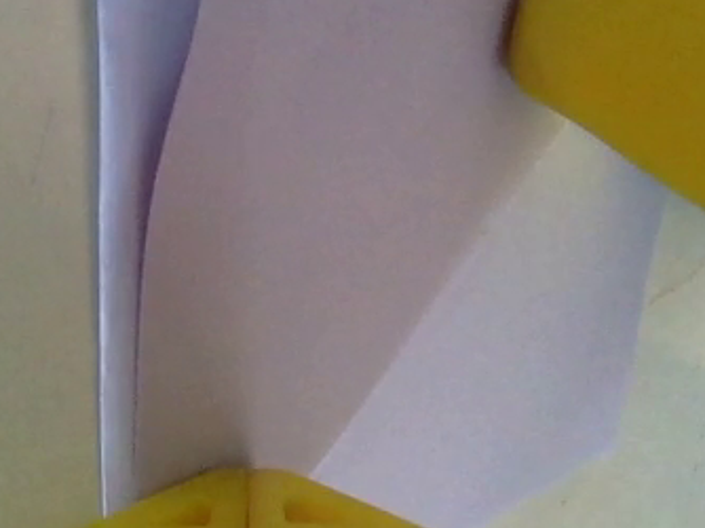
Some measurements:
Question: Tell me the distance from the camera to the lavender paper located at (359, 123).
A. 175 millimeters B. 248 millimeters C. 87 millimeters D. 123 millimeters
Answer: C.

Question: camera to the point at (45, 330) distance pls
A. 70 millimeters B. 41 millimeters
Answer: A.

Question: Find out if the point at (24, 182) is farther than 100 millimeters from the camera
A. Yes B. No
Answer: B.

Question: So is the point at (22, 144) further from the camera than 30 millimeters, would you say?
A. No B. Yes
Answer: B.

